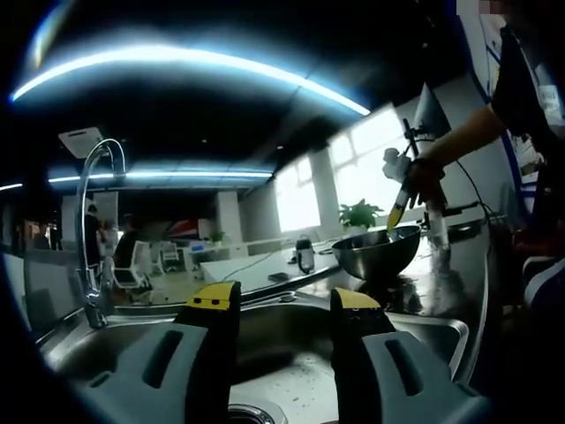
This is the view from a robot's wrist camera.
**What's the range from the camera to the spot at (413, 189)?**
37.6 centimetres

